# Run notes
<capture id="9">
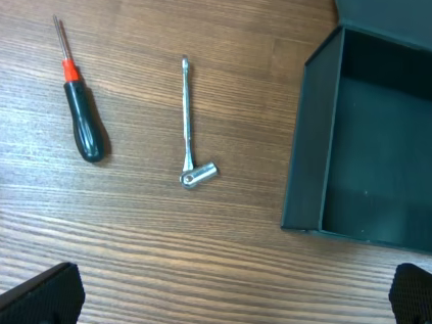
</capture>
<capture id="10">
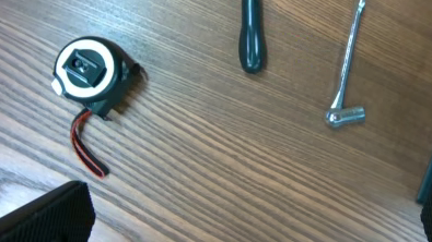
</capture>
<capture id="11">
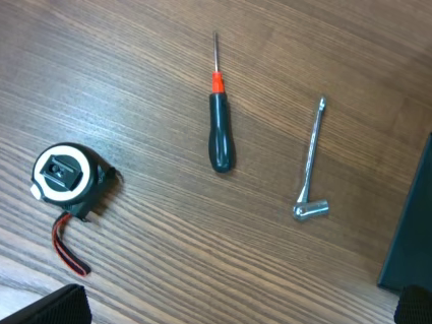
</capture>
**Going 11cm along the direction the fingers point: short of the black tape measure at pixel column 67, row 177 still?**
Yes.

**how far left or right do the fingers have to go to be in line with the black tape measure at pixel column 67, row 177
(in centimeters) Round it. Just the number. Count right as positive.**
-14

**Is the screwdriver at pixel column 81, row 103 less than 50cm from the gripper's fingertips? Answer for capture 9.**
Yes.

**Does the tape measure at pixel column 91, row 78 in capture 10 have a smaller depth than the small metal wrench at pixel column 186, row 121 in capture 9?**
Yes.

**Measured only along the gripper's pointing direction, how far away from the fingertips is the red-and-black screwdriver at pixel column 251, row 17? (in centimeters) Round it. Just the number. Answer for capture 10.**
23

